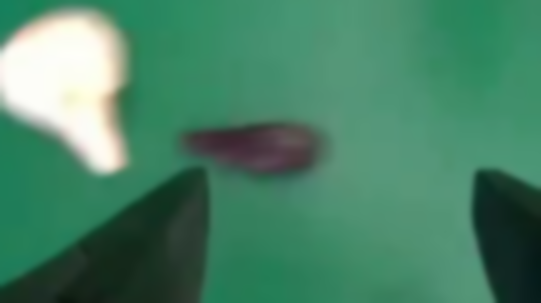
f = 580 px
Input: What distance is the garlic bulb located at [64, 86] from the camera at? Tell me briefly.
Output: Close to 216 mm.
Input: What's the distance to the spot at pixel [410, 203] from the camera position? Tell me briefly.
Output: Somewhere near 242 mm.
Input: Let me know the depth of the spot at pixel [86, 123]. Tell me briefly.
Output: Estimated at 223 mm.
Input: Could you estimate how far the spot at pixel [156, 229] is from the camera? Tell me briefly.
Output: 80 mm or so.
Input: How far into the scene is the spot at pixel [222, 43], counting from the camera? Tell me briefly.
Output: 254 mm or so.
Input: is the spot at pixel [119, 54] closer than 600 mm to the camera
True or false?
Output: true
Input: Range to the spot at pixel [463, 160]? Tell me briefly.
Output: 244 mm.
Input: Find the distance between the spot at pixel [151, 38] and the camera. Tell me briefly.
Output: Looks like 255 mm.
